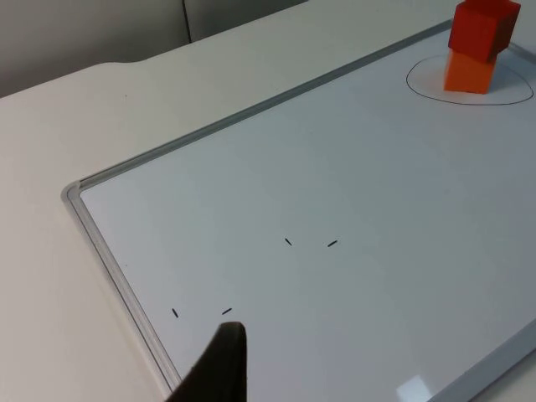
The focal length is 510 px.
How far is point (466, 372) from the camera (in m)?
0.399
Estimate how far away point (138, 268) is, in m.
0.480
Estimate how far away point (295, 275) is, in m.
0.464
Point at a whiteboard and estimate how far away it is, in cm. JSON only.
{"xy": [353, 219], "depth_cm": 50.4}
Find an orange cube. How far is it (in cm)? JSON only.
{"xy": [467, 74], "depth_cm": 61.0}
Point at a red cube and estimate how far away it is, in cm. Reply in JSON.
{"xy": [484, 23], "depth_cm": 55.6}
